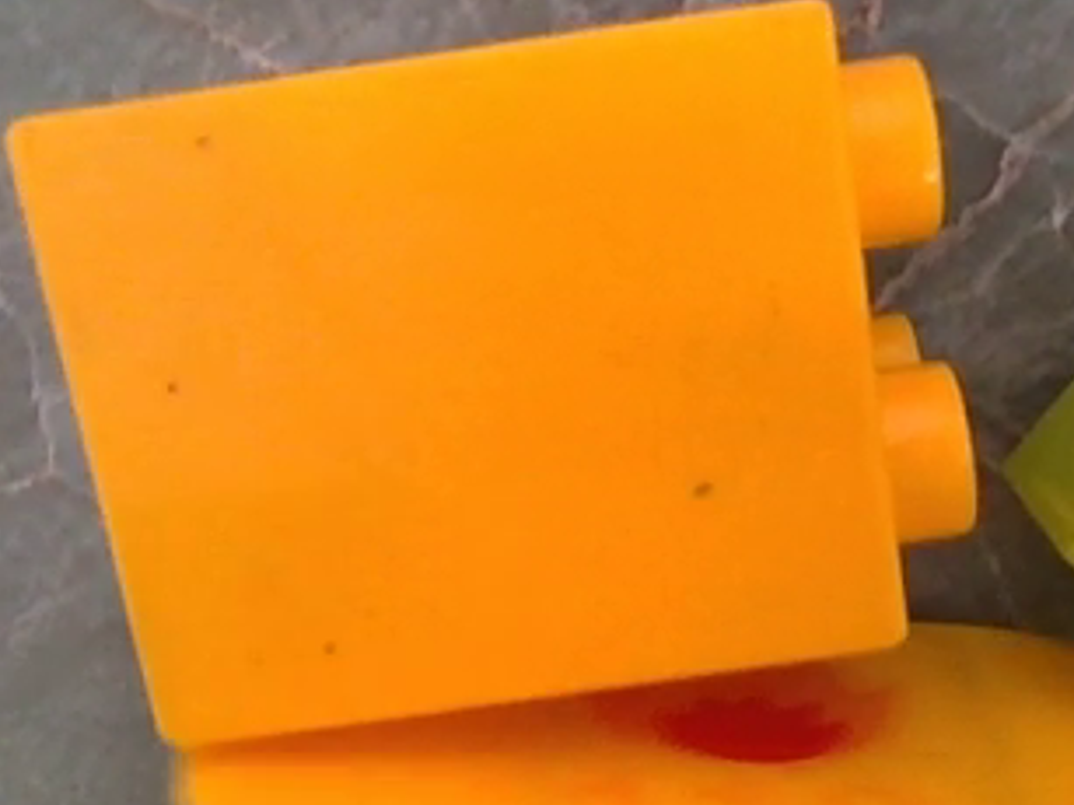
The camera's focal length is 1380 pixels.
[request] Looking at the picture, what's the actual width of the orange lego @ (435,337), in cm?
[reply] 3.9 centimetres
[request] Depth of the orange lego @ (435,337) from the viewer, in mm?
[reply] 65 millimetres
